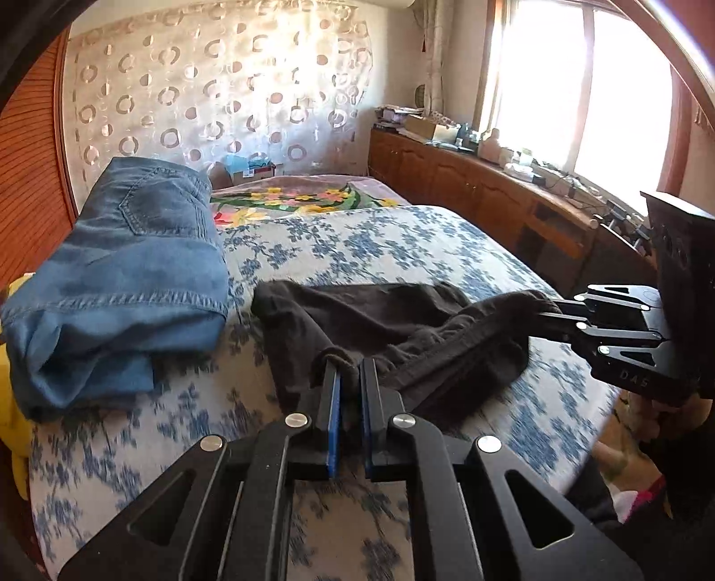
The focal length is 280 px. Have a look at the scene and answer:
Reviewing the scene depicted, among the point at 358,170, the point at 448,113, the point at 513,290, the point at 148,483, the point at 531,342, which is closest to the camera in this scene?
the point at 148,483

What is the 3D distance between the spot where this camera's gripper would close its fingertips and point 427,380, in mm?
41

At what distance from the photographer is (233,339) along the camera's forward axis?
0.222 metres

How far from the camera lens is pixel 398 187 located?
6.323 ft

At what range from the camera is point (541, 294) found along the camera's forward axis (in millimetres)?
164

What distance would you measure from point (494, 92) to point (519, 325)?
2113mm

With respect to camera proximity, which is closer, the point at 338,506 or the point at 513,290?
the point at 338,506

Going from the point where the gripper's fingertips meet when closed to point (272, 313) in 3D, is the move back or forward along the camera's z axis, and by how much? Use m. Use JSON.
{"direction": "forward", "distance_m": 0.076}

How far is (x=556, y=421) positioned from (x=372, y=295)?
22.1cm

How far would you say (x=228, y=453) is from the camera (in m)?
0.063

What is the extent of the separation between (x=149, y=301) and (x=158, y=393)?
7.7 centimetres

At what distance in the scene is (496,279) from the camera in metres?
0.341

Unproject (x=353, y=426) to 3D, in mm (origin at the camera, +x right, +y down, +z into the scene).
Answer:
(1, 55, 112)

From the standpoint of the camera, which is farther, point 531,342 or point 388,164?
point 388,164

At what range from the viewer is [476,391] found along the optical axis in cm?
19.4

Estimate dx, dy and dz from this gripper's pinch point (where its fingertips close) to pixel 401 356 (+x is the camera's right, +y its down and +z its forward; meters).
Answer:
(0.026, -0.005, 0.010)

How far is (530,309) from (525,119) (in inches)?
76.43

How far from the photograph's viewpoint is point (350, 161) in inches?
81.51

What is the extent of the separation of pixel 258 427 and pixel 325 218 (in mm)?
322

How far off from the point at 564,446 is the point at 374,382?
21.4 cm

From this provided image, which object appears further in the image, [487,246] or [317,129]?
[317,129]

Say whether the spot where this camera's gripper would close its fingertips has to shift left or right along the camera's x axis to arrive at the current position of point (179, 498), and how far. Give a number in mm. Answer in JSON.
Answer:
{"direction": "left", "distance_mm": 43}

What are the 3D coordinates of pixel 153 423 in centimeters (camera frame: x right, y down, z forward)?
(-14.7, 9.2, 15.0)

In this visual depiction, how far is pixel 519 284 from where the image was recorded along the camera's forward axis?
1.111 feet

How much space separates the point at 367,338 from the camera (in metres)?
0.217

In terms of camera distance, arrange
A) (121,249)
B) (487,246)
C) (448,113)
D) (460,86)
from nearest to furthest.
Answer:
(121,249) < (487,246) < (460,86) < (448,113)

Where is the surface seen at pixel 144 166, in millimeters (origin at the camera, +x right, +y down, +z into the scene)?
(-251, -162, 233)
